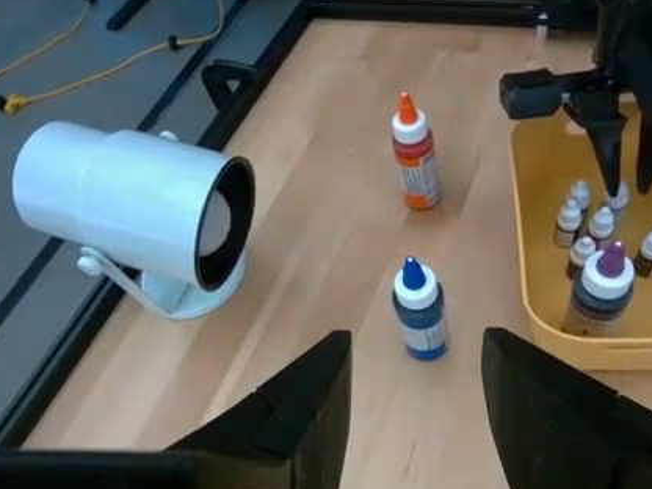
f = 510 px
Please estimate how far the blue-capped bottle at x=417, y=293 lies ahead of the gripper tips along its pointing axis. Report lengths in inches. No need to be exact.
Approximately 8 inches.
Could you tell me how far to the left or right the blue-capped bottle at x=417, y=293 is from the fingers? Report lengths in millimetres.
24 millimetres to the right.
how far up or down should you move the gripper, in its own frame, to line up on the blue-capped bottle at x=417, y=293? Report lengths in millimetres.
70 millimetres down.
